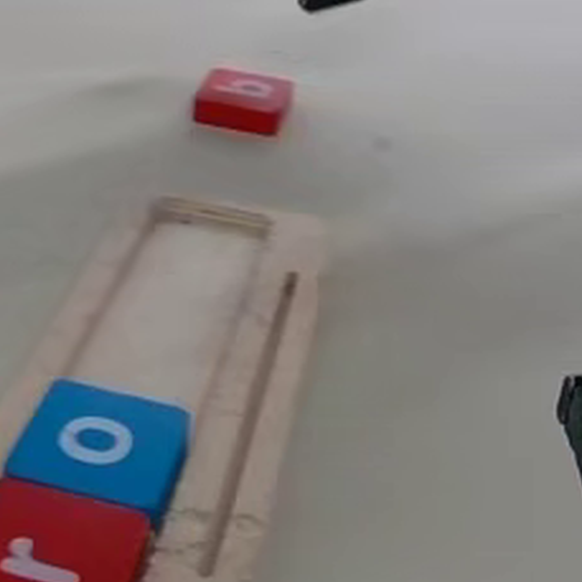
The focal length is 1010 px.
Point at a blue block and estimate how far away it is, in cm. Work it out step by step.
Location: (95, 443)
Edges: (31, 421), (178, 469)
Size in the image = sqrt((178 - 31)**2 + (469 - 421)**2) = 155 px
True size ~ 3.0 cm
Depth = focal length * true size / size in the image = 1010 * 3.0 / 155 = 19.5 cm
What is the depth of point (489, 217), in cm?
30.3
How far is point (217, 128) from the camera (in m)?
0.342
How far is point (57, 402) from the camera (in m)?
0.197
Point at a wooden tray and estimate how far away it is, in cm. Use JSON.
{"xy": [191, 308], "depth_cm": 24.6}
